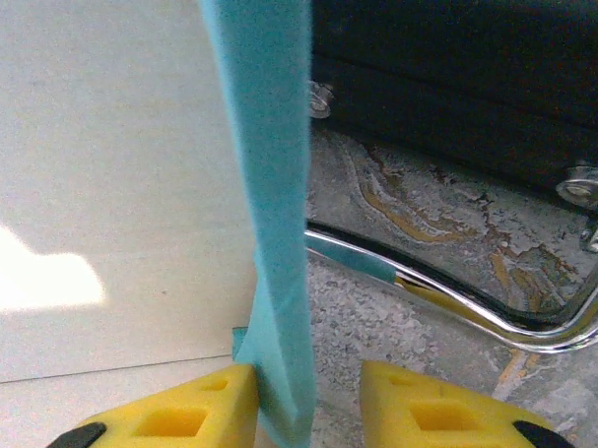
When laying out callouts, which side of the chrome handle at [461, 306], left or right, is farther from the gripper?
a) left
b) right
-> b
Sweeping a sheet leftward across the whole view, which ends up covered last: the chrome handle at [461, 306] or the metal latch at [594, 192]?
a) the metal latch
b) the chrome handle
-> b
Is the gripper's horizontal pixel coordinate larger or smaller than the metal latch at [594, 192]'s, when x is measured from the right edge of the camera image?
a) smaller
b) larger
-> b
